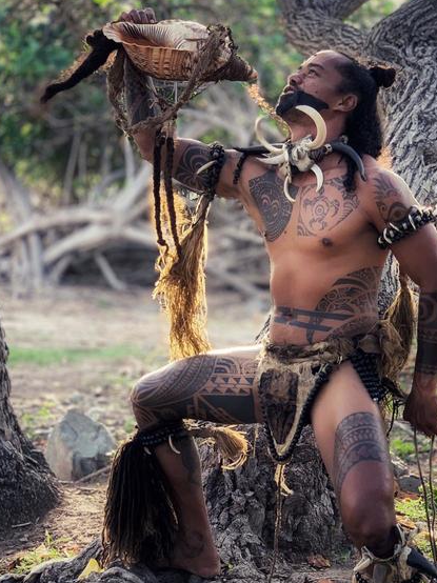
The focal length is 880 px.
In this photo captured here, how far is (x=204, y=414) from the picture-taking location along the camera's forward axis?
3.30 m

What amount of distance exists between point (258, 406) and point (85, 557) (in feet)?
3.26

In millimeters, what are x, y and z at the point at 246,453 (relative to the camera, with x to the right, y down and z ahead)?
(123, 697, 3804)

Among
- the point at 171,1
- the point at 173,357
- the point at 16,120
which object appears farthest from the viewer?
the point at 16,120

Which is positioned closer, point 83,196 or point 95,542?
point 95,542

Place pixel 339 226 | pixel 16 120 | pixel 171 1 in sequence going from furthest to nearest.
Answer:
pixel 16 120, pixel 171 1, pixel 339 226

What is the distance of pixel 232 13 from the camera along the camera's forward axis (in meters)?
14.3

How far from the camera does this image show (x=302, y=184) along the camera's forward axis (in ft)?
11.0

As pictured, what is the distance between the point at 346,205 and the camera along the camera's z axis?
320 centimetres

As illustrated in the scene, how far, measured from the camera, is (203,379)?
330cm

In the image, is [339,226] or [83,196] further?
[83,196]

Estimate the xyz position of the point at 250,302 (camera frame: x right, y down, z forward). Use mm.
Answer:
(576, 200, 15985)

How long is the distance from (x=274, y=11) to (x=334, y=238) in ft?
41.3

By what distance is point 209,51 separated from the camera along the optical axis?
10.7 ft

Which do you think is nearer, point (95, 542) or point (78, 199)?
point (95, 542)

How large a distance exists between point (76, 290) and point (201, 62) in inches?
546

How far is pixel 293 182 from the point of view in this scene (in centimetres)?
338

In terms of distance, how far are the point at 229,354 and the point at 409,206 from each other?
0.89 metres

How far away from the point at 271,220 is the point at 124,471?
1.14m

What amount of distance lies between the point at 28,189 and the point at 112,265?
98.4 inches

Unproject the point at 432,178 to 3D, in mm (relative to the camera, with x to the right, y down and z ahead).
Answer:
(1154, -611, 4706)

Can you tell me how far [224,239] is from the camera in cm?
1715

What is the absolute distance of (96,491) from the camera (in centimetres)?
493
